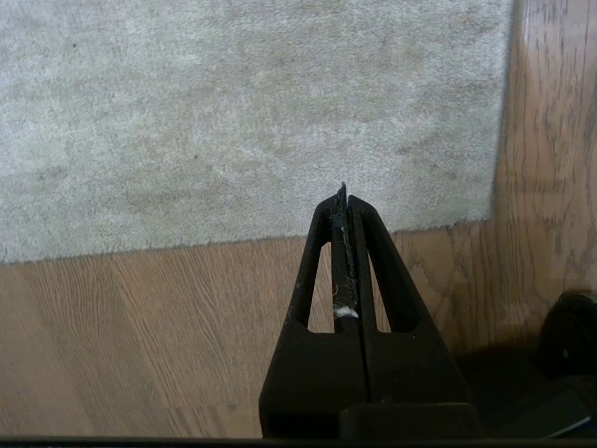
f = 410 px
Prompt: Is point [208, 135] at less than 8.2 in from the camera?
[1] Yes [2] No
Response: 2

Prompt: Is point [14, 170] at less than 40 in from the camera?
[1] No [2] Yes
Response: 2

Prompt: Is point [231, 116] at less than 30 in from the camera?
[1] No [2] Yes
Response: 2

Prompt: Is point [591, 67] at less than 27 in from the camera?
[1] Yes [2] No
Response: 1

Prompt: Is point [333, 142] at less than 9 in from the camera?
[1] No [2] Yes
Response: 1

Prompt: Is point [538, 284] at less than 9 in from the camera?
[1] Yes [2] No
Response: 2

